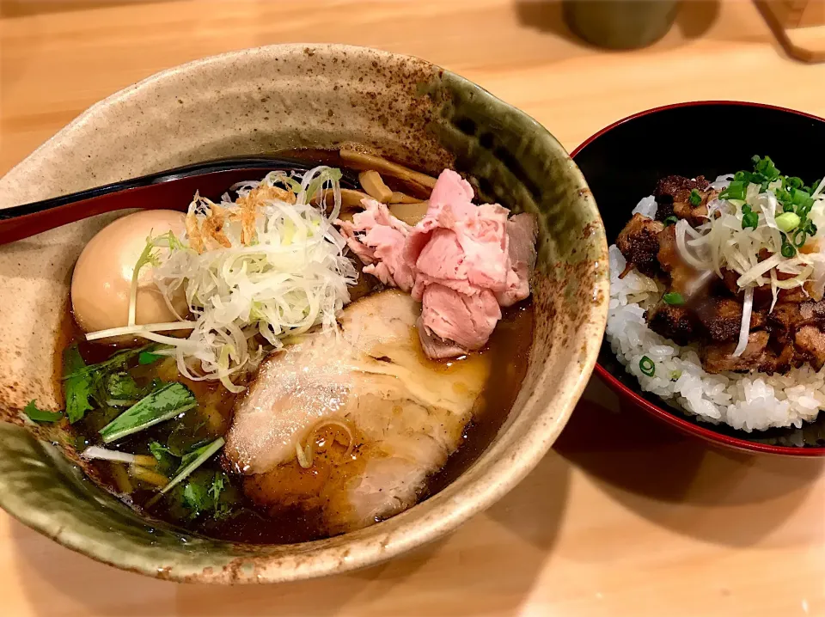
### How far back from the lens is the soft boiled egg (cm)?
About 27.9 centimetres.

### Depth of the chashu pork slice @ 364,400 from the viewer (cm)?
About 27.0 centimetres.

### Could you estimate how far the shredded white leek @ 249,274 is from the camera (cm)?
About 27.5 centimetres.

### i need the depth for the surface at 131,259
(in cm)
About 28.2 centimetres.

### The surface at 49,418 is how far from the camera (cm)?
About 26.4 centimetres.

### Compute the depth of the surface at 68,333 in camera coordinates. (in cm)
About 28.7 centimetres.

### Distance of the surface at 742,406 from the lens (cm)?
About 28.2 centimetres.

